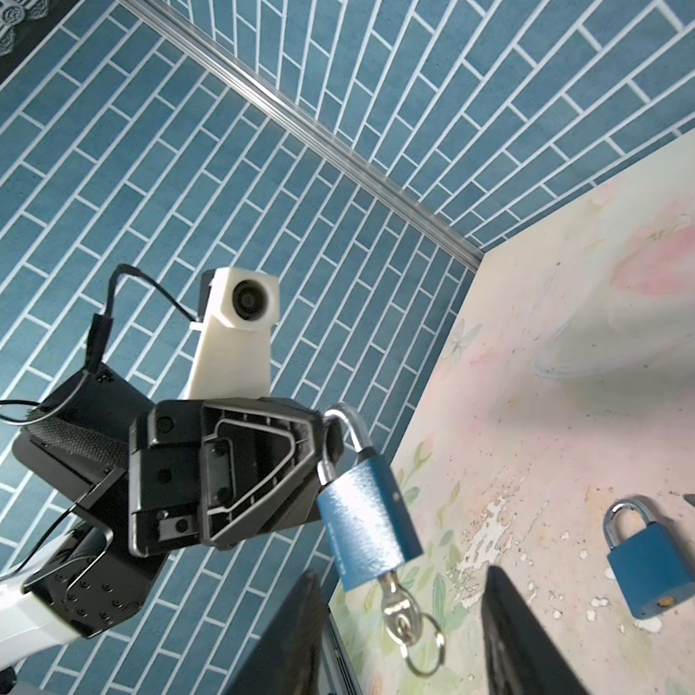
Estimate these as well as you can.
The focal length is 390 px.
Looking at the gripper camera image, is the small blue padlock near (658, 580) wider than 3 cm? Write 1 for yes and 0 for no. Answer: 1
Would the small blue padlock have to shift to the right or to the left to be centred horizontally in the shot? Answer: Left
